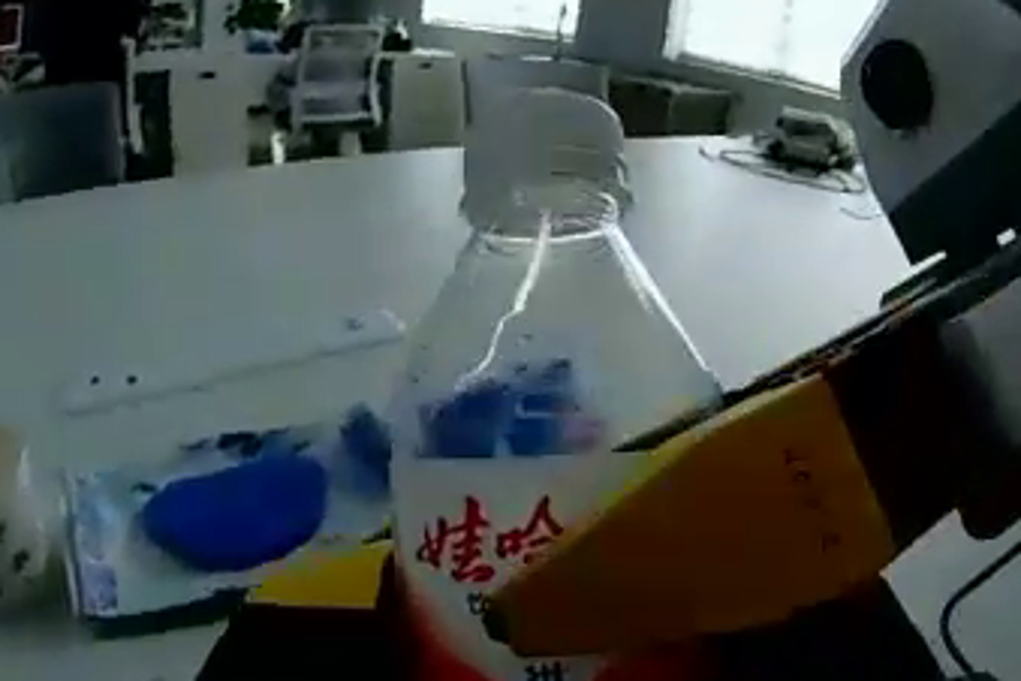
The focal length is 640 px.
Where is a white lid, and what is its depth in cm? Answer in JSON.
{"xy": [540, 137], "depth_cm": 10.6}
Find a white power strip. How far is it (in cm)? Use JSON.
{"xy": [305, 342], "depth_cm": 48.7}
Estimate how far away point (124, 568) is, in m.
0.236
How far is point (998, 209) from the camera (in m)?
0.117
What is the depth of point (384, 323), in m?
0.534
